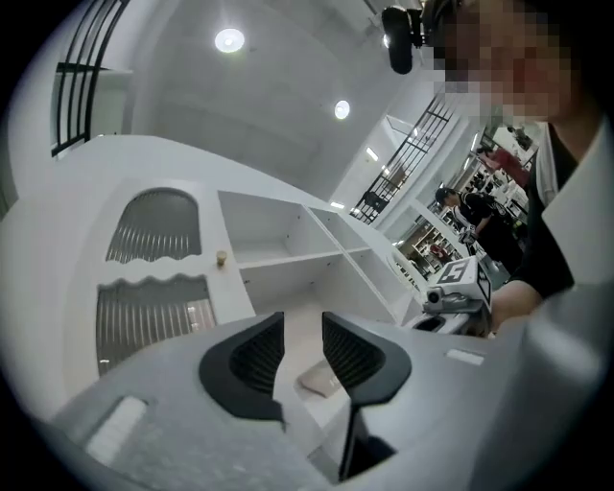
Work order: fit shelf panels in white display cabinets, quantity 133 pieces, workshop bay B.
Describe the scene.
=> A gripper with two black, ridged fingers faces a white cabinet with open shelves and a door with wavy-edged panels. On the right, a person with a blurred face is close to the camera, and another person in dark clothing stands farther back. The room is bright, with ceiling lights and black railings.
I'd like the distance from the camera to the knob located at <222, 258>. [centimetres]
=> 23.6
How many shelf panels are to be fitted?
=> 133 pieces
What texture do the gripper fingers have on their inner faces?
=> Parallel ridges
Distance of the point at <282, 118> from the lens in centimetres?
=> 346.5
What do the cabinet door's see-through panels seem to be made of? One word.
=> Glass
